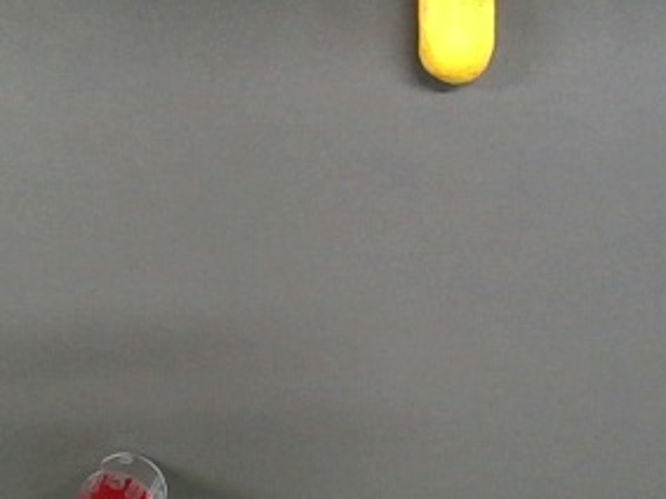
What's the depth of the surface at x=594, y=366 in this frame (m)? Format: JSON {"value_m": 0.594}
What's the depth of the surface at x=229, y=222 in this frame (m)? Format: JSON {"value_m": 0.581}
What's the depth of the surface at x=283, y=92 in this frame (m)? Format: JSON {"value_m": 0.567}
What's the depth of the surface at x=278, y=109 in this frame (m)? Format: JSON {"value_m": 0.569}
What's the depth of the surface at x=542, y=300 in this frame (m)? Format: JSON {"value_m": 0.587}
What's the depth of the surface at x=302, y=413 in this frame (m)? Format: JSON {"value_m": 0.602}
